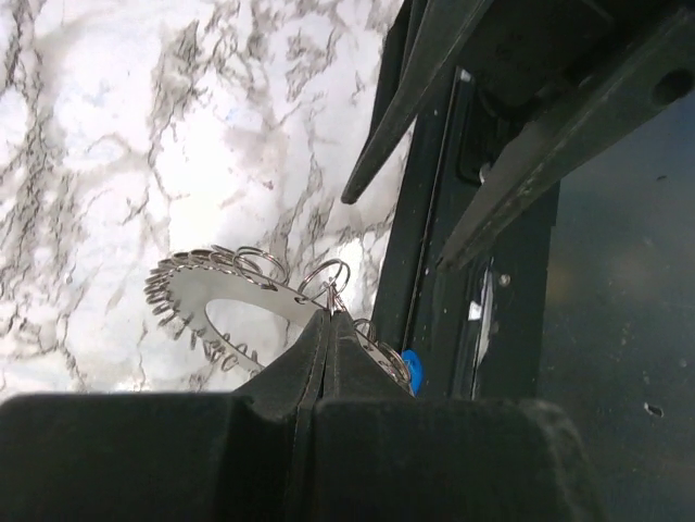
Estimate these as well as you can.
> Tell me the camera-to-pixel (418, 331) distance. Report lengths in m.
0.353 meters
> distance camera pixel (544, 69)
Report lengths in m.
0.148 meters
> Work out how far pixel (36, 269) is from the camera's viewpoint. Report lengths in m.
0.279 meters
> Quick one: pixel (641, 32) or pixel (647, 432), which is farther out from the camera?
pixel (647, 432)
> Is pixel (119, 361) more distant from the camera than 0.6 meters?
no
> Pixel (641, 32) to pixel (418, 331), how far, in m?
0.270 meters
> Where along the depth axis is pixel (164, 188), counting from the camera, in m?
0.315 meters
